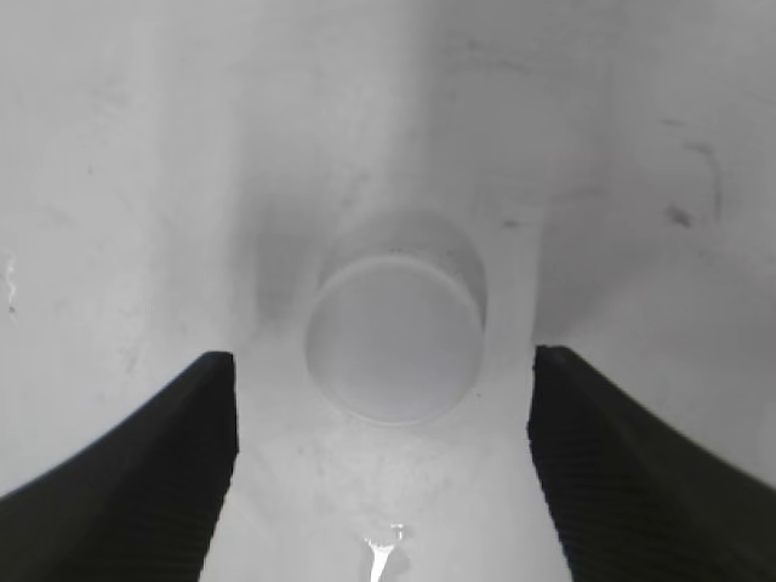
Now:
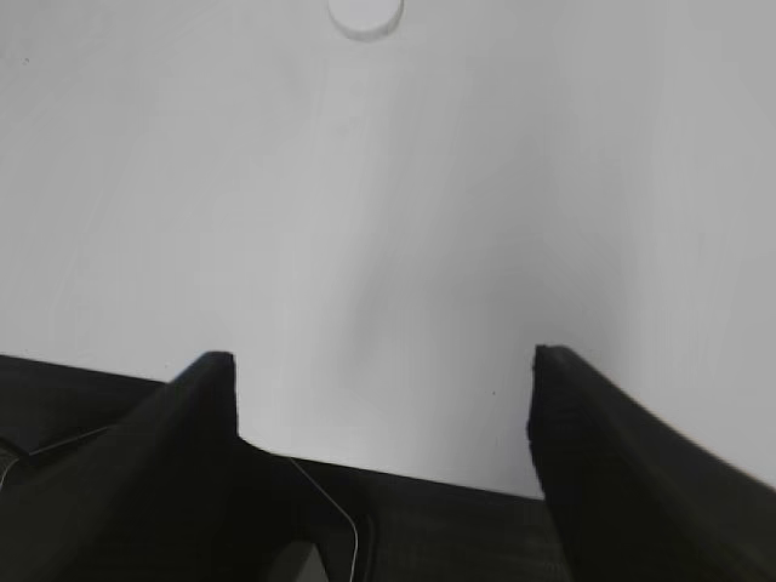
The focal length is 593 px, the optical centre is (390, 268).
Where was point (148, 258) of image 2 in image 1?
out of view
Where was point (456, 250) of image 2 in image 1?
out of view
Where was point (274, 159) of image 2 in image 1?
out of view
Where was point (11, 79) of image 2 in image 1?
out of view
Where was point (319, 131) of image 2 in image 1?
out of view
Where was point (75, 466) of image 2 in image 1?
on the gripper
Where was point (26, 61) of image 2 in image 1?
out of view
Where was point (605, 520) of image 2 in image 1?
on the gripper
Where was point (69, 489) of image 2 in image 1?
on the gripper
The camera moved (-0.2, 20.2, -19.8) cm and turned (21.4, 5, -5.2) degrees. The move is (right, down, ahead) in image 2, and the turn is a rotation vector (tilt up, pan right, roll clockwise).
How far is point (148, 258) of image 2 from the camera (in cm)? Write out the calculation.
In image 1: out of view, so can't triangulate
Depth by eye ≈ 29.9 cm
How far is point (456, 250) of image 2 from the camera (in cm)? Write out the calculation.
In image 1: out of view, so can't triangulate
Depth by eye ≈ 29.7 cm
